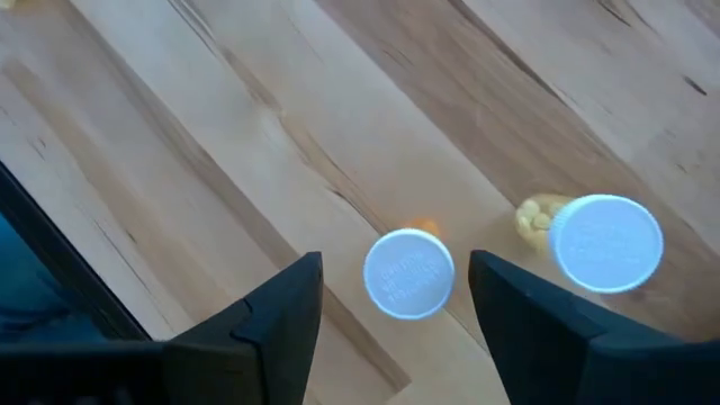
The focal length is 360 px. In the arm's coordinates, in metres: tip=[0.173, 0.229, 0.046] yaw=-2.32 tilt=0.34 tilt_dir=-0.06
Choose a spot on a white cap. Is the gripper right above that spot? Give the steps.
White cap: at (408, 270)
Where the gripper would land: (401, 265)
Offset right in the picture ≈ 0.003 m
Offset up in the picture ≈ -0.002 m
Picture right, in the arm's axes = (cos(yaw), sin(yaw)) = (cos(-2.32), sin(-2.32)) = (-0.681, -0.732)
Picture up, in the arm's axes = (-sin(yaw), cos(yaw)) = (0.732, -0.681)
Move = offset right × picture right + offset up × picture up = 0.003 × (-0.681, -0.732) + (-0.002) × (0.732, -0.681) = (-0.004, -0.001) m
Target = tip + move = (0.173, 0.229) + (-0.004, -0.001) = (0.169, 0.228) m
Length of the move = √((-0.004)² + (-0.001)²) = 0.004 m
Lined up (within 0.02 m)? 0.004 < 0.02, so yes
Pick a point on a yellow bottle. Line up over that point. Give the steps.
Yellow bottle: at (536, 213)
Where the gripper would land: (401, 265)
Offset right in the picture ≈ 0.050 m
Offset up in the picture ≈ 0.010 m
Picture right, in the arm's axes = (cos(yaw), sin(yaw)) = (cos(-2.32), sin(-2.32)) = (-0.681, -0.732)
Picture up, in the arm's axes = (-sin(yaw), cos(yaw)) = (0.732, -0.681)
Move = offset right × picture right + offset up × picture up = 0.050 × (-0.681, -0.732) + 0.010 × (0.732, -0.681) = (-0.027, -0.043) m
Target = tip + move = (0.173, 0.229) + (-0.027, -0.043) = (0.146, 0.186) m
Length of the move = √((-0.027)² + (-0.043)²) = 0.051 m
Lined up before the move (within 0.02 m)? 0.051 ≥ 0.02, so no
